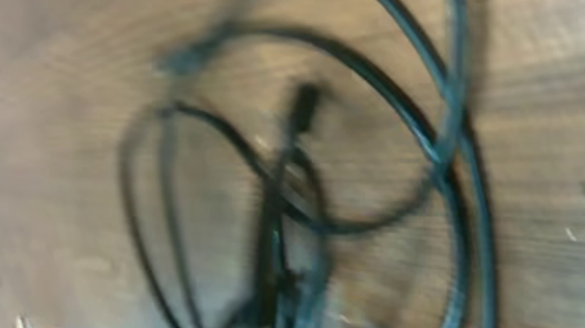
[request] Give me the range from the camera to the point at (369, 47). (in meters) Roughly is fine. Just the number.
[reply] 0.17
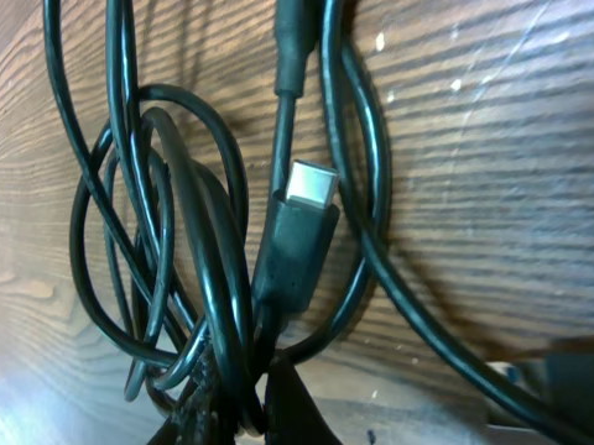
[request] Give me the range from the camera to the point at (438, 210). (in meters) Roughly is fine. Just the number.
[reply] 0.09
